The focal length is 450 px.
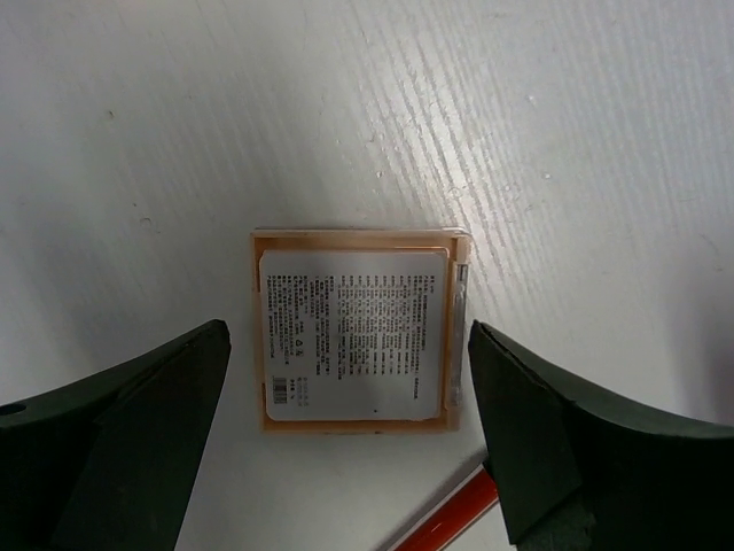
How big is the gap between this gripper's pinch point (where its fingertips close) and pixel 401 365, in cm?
2.1

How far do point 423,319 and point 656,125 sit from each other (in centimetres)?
9.9

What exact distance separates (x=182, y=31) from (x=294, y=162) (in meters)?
0.050

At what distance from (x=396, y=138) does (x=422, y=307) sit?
0.180 ft

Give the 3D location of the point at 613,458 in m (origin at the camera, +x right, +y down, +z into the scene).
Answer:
(0.035, 0.025, 0.064)

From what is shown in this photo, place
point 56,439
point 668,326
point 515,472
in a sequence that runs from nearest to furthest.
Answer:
1. point 56,439
2. point 515,472
3. point 668,326

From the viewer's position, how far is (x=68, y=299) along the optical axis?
5.95 inches

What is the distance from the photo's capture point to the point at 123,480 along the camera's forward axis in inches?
3.37

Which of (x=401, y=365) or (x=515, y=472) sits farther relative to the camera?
(x=401, y=365)

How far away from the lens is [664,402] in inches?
6.64

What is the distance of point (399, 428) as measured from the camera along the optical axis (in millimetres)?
158

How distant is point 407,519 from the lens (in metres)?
0.176

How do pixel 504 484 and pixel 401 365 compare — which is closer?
pixel 504 484

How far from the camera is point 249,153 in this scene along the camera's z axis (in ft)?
0.467

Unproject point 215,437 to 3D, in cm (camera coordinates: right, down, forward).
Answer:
(-5.6, 5.7, 16.5)

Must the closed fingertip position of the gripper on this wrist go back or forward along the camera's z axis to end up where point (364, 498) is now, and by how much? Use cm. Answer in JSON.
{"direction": "forward", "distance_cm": 2.4}

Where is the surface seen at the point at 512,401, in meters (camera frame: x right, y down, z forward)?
(0.035, 0.028, 0.107)

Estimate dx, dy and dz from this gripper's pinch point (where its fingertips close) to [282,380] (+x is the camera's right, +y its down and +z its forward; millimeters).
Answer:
(-23, 17, 3)

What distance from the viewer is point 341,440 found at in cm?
16.7

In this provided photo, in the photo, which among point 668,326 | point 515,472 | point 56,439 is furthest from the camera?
point 668,326

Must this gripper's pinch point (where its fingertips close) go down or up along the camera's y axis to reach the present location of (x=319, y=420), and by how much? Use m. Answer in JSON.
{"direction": "down", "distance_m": 0.032}

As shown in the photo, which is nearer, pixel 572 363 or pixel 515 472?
pixel 515 472

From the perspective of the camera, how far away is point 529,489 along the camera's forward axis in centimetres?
9.6

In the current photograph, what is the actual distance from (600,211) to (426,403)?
0.288 feet

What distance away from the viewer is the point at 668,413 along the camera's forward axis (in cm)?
7.7

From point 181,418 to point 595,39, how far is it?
163mm

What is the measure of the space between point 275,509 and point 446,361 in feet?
0.295
